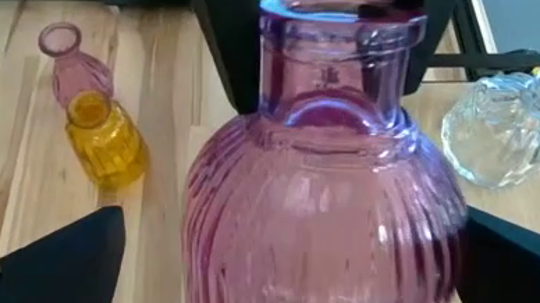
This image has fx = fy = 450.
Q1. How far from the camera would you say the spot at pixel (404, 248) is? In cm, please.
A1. 7.7 cm.

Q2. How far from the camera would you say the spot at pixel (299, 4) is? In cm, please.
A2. 8.2 cm.

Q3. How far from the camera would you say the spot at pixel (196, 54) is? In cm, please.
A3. 52.1 cm.

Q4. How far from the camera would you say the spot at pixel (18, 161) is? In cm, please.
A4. 44.8 cm.

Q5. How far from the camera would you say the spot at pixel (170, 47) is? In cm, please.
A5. 52.2 cm.

